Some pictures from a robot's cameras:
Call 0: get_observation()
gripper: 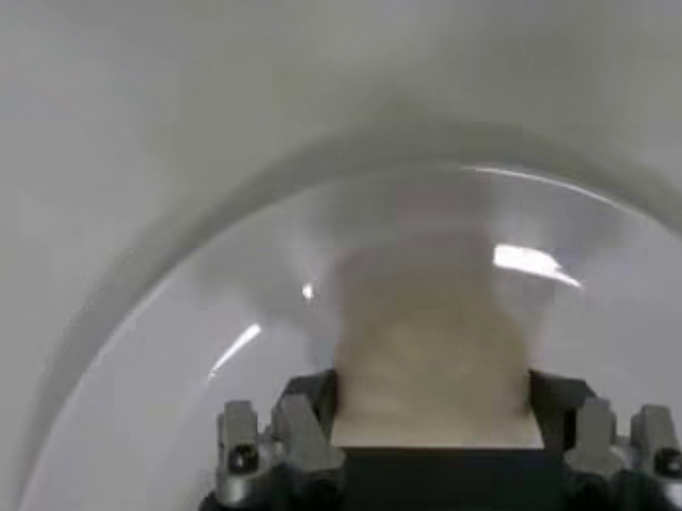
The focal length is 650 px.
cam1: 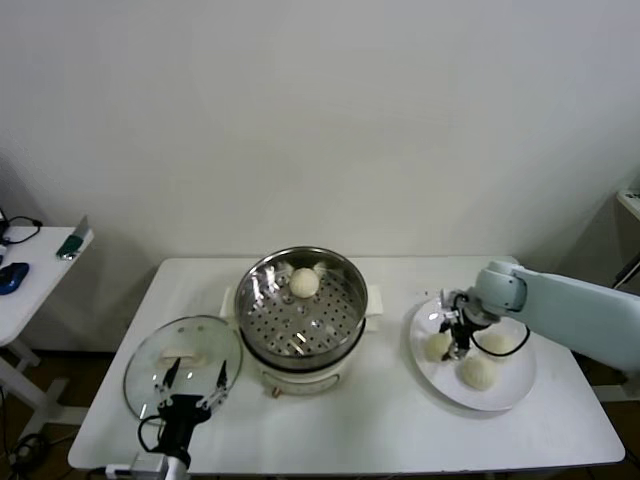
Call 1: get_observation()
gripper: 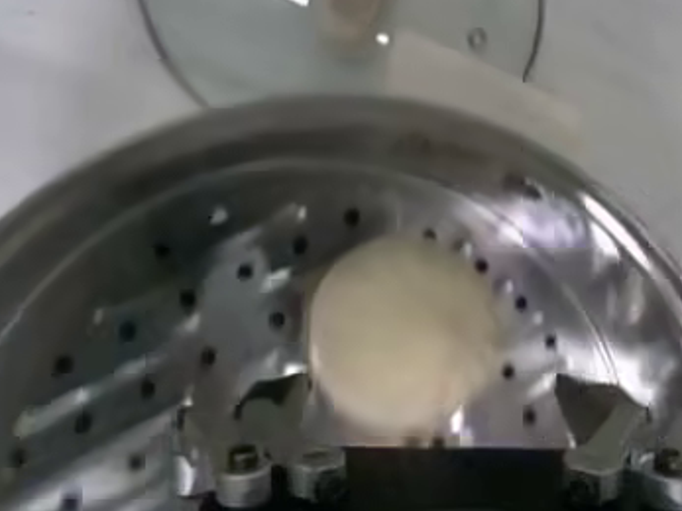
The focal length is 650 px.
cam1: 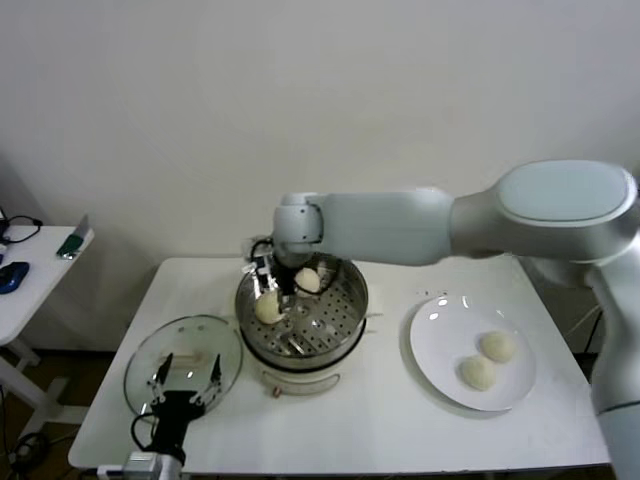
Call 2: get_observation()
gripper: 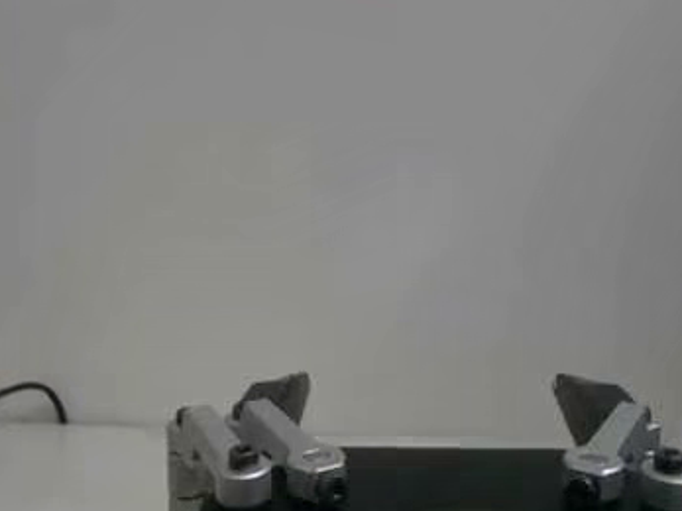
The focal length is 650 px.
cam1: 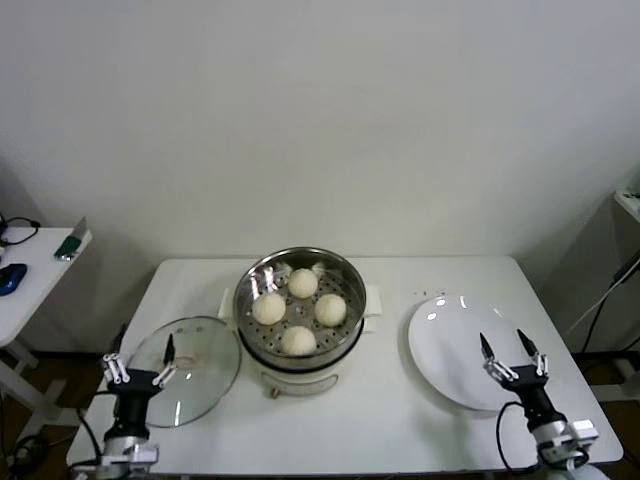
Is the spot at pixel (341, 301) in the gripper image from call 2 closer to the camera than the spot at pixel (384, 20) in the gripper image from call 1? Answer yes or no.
no

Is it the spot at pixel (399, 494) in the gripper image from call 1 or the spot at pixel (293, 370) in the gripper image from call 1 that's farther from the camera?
spot at pixel (293, 370) in the gripper image from call 1

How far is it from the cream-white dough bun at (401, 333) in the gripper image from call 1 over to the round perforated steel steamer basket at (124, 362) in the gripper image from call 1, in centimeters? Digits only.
11

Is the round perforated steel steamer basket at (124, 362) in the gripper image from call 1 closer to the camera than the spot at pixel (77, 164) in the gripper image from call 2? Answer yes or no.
yes

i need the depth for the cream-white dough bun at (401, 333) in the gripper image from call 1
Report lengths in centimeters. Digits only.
23

